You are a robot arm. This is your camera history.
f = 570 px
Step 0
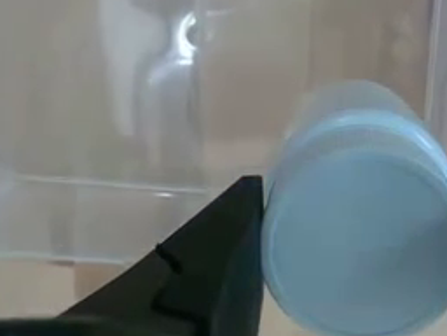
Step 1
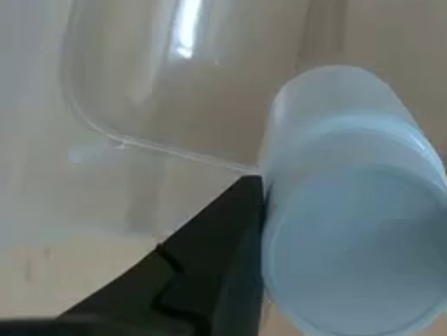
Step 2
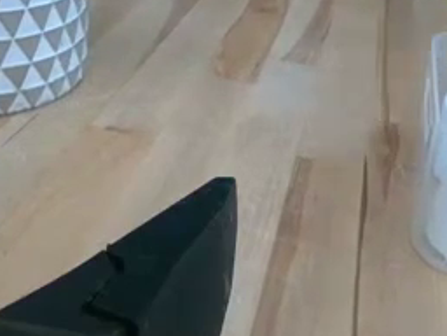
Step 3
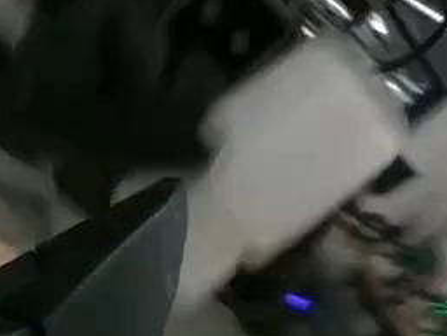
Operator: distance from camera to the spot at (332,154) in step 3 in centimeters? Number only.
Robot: 13.5
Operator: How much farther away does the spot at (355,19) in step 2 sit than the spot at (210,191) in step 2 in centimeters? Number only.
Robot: 47.0
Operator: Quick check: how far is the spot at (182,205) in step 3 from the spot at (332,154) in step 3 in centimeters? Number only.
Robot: 4.5
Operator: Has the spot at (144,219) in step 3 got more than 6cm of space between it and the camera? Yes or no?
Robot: yes
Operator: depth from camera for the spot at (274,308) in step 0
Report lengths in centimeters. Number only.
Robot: 23.7
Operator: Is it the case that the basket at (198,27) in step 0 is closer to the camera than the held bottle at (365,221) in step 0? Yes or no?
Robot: no
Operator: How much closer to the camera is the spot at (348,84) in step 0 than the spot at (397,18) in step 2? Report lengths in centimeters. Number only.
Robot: 39.7
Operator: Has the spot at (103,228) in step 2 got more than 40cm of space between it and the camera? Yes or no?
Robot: no
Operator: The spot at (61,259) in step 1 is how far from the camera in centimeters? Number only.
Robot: 20.4
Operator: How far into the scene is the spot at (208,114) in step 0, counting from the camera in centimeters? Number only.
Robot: 22.5
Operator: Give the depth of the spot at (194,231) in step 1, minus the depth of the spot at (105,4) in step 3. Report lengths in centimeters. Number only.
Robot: -9.4
